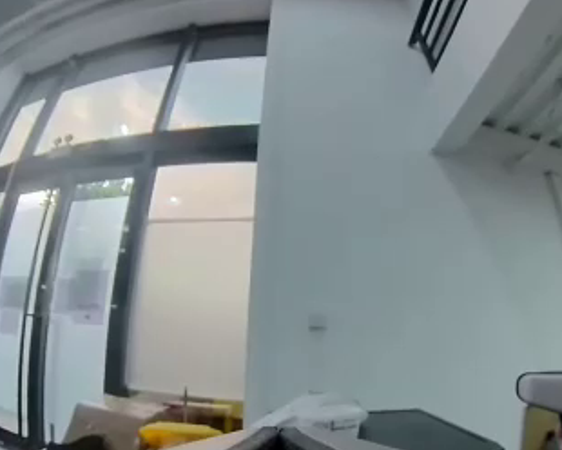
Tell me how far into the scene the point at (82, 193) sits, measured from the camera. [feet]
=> 6.6 ft
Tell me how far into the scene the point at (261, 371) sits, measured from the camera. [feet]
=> 4.0 ft
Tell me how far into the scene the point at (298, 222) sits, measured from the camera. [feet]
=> 5.0 ft
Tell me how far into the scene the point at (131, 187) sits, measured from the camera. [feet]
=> 6.5 ft
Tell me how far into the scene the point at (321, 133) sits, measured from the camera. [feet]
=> 5.7 ft
